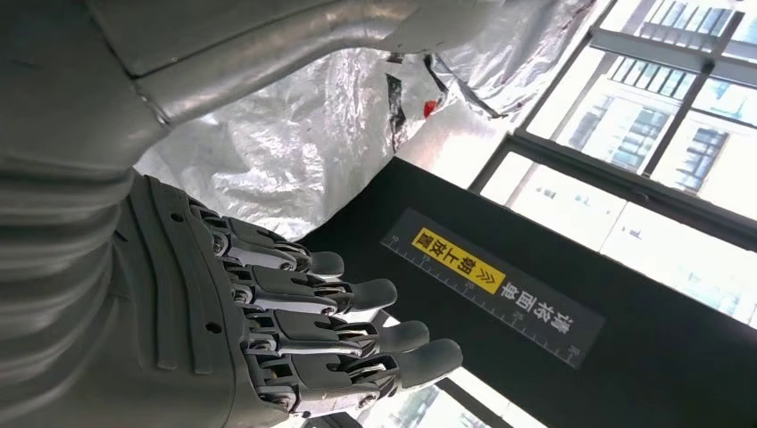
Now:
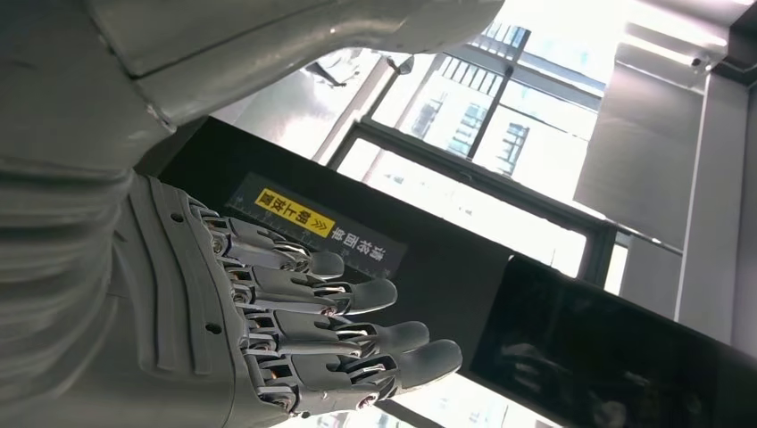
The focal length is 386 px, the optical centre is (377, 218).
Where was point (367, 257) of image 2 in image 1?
[547, 325]
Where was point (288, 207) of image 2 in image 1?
[449, 252]
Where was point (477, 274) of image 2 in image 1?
[722, 375]
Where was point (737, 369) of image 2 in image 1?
out of view
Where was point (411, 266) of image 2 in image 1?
[610, 346]
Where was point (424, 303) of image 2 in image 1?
[631, 404]
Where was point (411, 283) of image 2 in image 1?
[610, 371]
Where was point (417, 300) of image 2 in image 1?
[620, 398]
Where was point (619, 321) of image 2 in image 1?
out of view
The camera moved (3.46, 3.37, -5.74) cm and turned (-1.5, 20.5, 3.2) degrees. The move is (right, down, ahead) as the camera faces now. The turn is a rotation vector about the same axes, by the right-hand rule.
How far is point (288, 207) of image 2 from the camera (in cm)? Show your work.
Match in image 1: (449, 252)
Lens distortion: small
Corrected for the turn = (449, 252) rotated by (1.5, -20.5, -3.2) degrees = (311, 241)
Shift in y = 241 - 207 = 34 px
Pixels from centre = 241 - 218 = 23 px
Depth = (focal length × move down - pixels from centre × move ahead) / shift = (386 × 3.37 - 23 × (-5.74)) / 34 = (1300.82 - (-132.02)) / 34 = 1432.84 / 34 = 42.1 cm
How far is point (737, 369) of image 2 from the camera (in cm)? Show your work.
Match in image 1: out of view, so can't triangulate
Depth ≈ 35.5 cm
